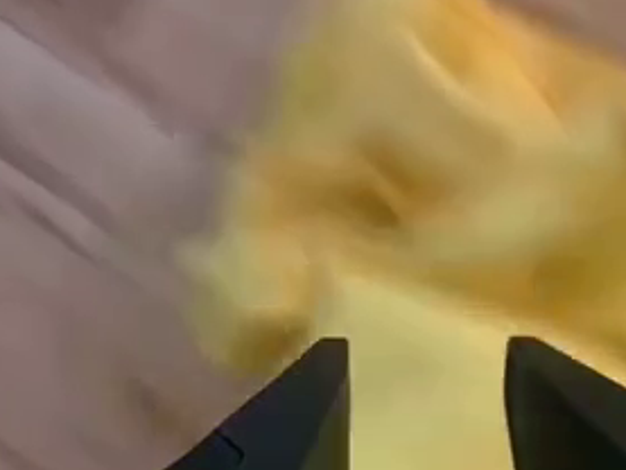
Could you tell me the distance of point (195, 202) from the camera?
11.17 inches

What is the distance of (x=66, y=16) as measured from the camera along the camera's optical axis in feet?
0.951

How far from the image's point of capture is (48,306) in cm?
28.8

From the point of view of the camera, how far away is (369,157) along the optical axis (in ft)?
0.611

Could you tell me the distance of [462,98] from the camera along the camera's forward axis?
18.1cm

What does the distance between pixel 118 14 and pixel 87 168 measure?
0.060 metres

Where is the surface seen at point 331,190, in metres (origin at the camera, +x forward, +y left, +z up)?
(0.188, -0.005, 0.011)

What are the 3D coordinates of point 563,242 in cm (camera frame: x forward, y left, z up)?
(16.9, -5.9, -0.2)

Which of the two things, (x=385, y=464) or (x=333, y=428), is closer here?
(x=333, y=428)

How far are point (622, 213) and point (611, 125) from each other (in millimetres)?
21

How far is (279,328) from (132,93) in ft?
0.463

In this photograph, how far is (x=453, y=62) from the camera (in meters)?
0.185

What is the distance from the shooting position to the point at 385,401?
0.533 feet

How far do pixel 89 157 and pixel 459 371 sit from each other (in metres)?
0.182

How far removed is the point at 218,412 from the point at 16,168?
12.1cm

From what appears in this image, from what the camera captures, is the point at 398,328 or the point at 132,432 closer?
the point at 398,328

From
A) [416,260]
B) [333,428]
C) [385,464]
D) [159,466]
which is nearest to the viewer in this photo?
[333,428]

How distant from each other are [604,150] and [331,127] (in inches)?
2.61

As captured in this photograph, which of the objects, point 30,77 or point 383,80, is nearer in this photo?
point 383,80

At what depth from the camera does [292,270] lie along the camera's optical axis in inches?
7.31

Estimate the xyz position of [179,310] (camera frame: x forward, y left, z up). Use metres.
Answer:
(0.283, 0.050, -0.029)

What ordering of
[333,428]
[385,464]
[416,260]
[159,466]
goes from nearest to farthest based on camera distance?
1. [333,428]
2. [385,464]
3. [416,260]
4. [159,466]

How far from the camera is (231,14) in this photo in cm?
28.4
